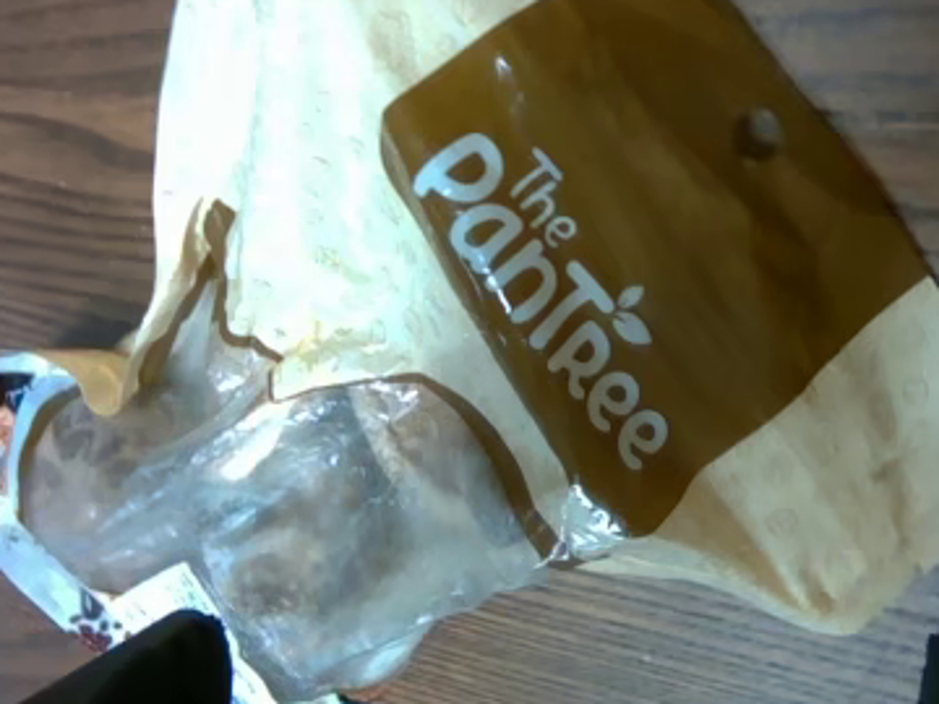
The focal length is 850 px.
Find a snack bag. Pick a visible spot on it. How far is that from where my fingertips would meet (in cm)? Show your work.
Where the fingertips would meet: at (580, 659), depth: about 9.5 cm
Snack bag: at (603, 308), depth: about 13.0 cm
Ahead = object depth - fingertip depth = 13.0 - 9.5 = 3.5 cm
Right of the fingertips: about 0.4 cm
Down from the fingertips: about -4.1 cm
Straight-line distance = sqrt(ahead^2 + right^2 + down^2) = sqrt(3.5^2 + 0.4^2 + (-4.1)^2) = 5.4 cm
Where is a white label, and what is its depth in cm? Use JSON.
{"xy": [168, 585], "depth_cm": 16.7}
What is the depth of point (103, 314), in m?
0.20
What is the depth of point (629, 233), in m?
0.13
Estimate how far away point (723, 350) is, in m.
0.13
